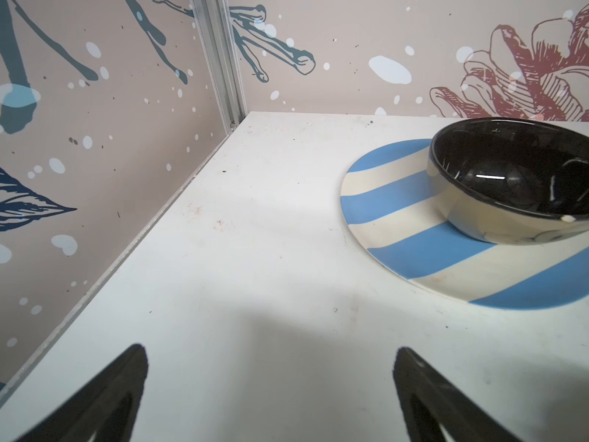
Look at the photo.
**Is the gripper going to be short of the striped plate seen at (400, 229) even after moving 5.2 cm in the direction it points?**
yes

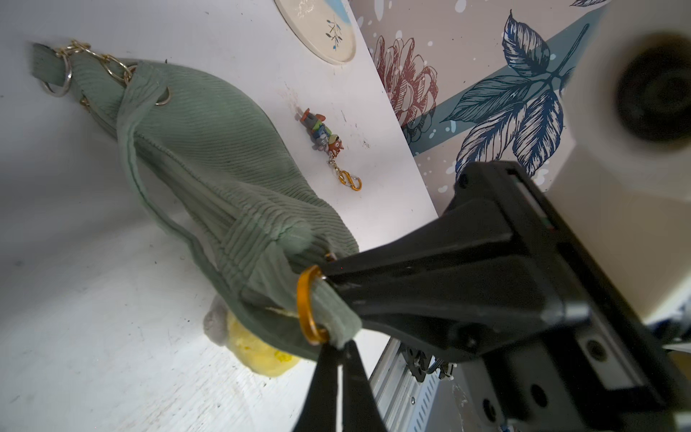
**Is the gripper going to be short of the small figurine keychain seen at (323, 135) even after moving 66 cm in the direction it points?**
no

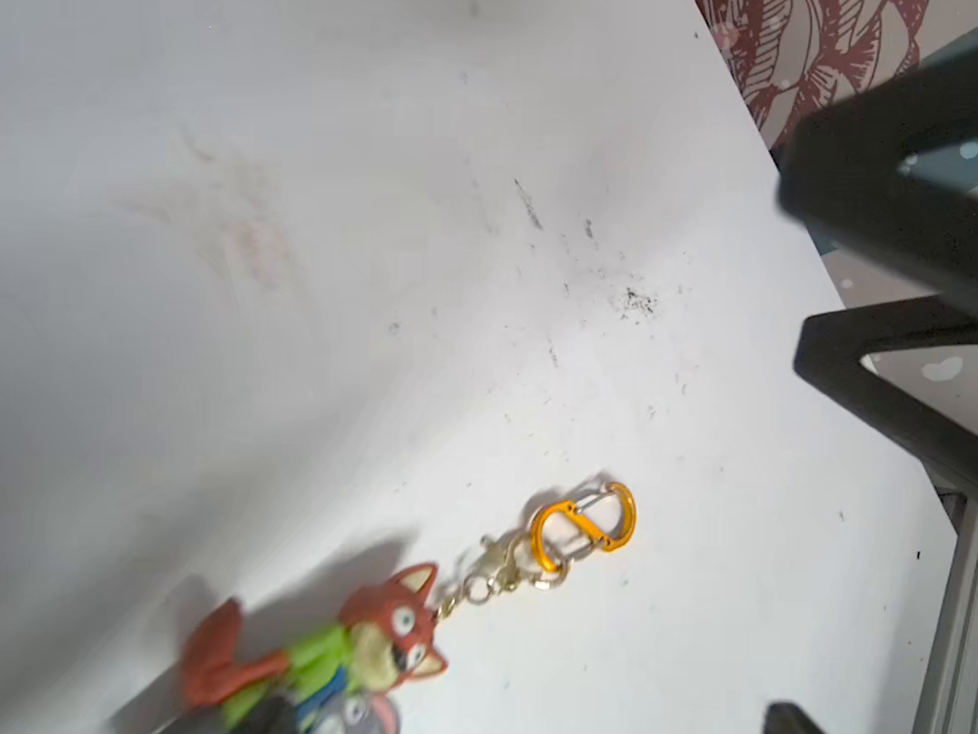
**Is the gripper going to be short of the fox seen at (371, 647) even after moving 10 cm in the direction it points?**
no

